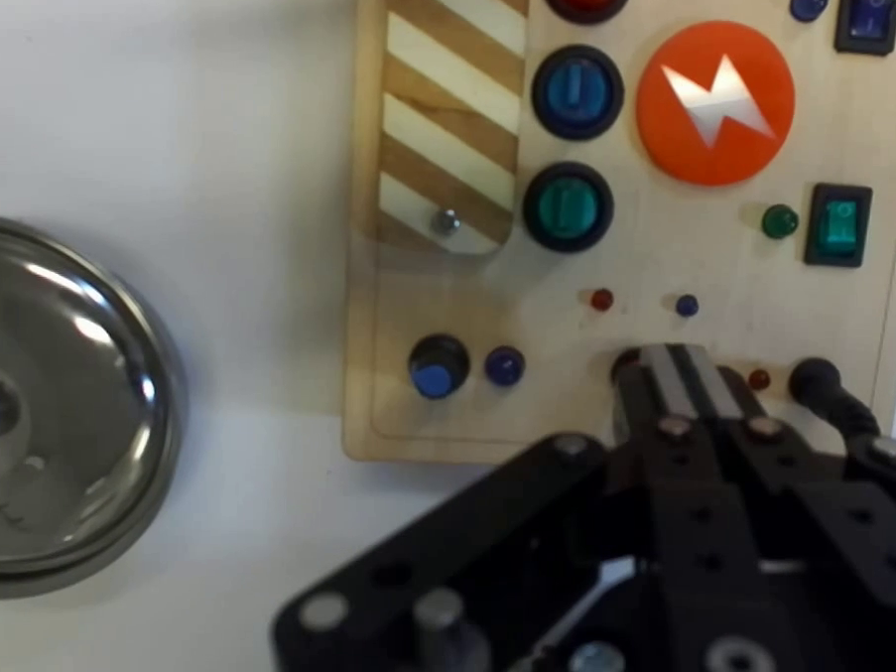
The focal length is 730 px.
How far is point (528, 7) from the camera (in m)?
0.170
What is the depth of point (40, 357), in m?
0.178
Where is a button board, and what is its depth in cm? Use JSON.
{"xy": [653, 224], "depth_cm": 18.6}
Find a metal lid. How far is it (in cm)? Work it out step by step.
Pixel: (42, 336)
Opposite edges: (42, 233), (42, 593)
Size in the image = 593 - 233 = 360 px
Real size ~ 9.6 cm
Distance = focal length * real size / size in the image = 730 * 9.6 / 360 = 19.5 cm
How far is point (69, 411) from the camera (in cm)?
18.2
